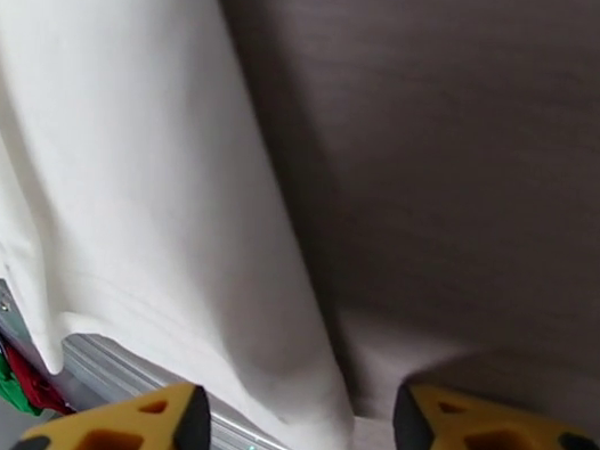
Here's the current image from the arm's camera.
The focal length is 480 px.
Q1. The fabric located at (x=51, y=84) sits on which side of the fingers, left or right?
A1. left

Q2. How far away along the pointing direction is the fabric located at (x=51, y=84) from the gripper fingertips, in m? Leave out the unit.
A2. 0.020

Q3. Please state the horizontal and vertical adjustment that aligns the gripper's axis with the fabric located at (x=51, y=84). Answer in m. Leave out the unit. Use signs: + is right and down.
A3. -0.051, -0.062

